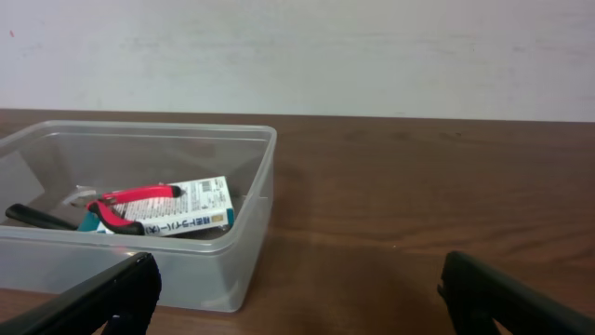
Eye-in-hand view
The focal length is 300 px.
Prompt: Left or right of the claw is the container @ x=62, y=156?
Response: left

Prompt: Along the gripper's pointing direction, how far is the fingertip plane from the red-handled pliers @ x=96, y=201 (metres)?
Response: 0.194

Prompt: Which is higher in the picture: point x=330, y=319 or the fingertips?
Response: the fingertips

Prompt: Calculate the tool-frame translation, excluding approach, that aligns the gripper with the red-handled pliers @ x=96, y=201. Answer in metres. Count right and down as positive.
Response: [-0.207, 0.091]

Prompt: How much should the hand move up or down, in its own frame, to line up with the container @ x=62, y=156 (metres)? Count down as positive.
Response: 0.081

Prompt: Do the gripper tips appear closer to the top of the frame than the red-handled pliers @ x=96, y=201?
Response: no

